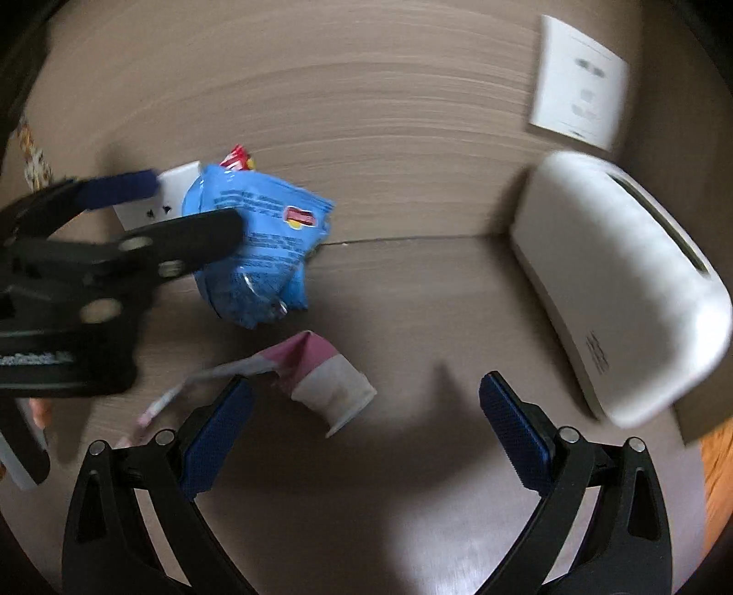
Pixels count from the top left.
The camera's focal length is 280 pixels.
| the brown shelf at x=412, y=494 camera depth | 113 millimetres |
| closer one (pixel x=371, y=197, pixel x=369, y=275) | Pixel x=371, y=197 |
| depth to pixel x=493, y=243 | 206 millimetres |
| pixel x=545, y=381 camera depth | 146 millimetres |
| the brown shelf at x=412, y=494 → pixel x=371, y=197 length | 171 millimetres |
| distance from pixel x=545, y=381 to pixel x=529, y=219 | 103 millimetres |
| distance pixel x=369, y=275 to pixel x=493, y=243 | 103 millimetres |
